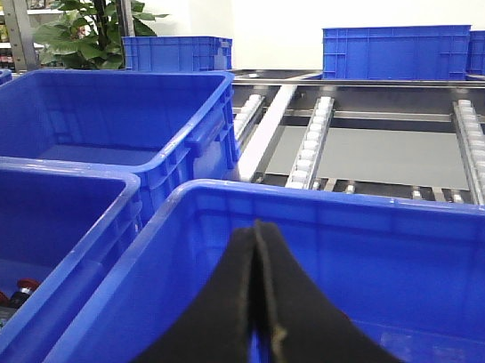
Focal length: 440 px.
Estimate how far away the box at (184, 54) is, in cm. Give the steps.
True span: about 47.0 cm
Edge pixels: (125, 54), (230, 54)
Span in the image = 230 - 125 = 105 px
Depth = focal length * true span / span in the image = 440 * 47.0 / 105 = 197.0 cm
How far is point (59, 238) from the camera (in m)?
0.557
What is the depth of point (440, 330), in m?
0.451
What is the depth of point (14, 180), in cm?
52.8
